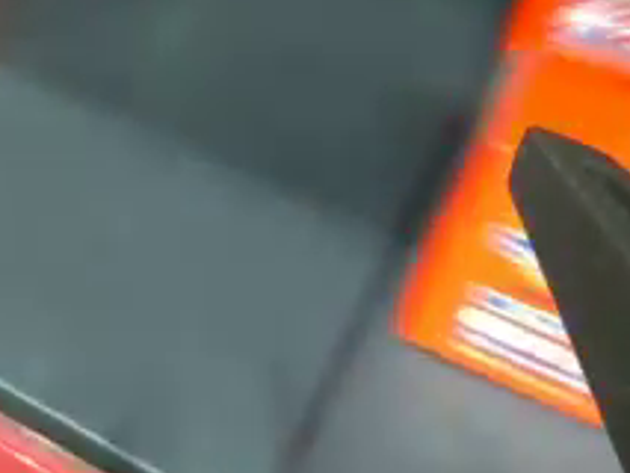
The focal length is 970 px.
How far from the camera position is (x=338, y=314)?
1.104 ft

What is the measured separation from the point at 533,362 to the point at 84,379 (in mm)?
137

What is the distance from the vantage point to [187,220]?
0.35 m

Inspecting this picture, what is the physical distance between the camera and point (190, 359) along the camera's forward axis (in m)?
0.32

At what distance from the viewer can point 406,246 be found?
357mm

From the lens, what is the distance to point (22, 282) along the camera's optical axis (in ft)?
1.05

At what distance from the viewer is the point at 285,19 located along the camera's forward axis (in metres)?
0.41

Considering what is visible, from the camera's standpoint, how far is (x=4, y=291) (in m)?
0.32

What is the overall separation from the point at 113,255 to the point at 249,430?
7.7cm

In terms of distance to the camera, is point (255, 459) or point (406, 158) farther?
point (406, 158)

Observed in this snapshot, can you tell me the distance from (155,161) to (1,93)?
0.07 m

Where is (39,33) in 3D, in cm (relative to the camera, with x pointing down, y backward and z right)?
(-8.5, -38.8, -11.4)

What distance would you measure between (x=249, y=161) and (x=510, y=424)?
0.417ft

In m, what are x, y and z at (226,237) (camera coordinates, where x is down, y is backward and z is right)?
(0.000, -0.346, -0.032)

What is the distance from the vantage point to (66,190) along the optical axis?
34.6 centimetres

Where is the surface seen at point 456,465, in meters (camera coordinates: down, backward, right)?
(0.069, -0.313, 0.040)

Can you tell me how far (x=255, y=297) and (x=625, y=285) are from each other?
23.3cm

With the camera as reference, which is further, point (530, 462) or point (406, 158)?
point (406, 158)

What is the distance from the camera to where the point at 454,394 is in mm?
327

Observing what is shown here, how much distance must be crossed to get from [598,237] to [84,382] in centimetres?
22.4
